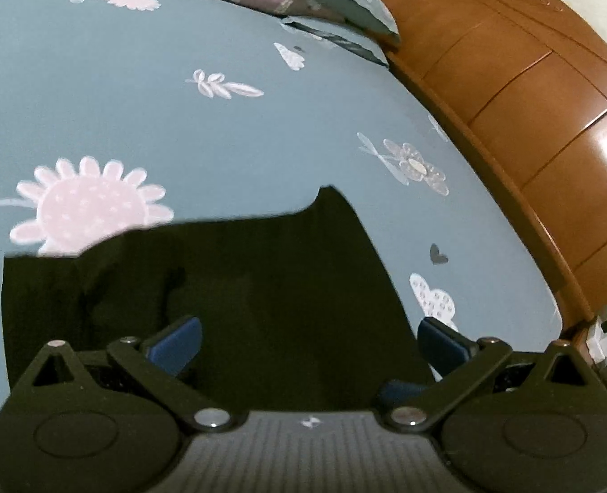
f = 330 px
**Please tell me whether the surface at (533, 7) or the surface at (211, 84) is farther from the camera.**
the surface at (533, 7)

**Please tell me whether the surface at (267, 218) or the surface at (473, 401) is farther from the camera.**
the surface at (267, 218)

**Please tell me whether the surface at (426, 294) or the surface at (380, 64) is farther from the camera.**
the surface at (380, 64)

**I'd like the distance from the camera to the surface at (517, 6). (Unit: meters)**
0.725 m

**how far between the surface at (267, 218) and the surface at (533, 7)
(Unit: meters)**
1.175 m

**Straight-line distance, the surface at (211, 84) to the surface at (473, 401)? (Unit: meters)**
0.494 m

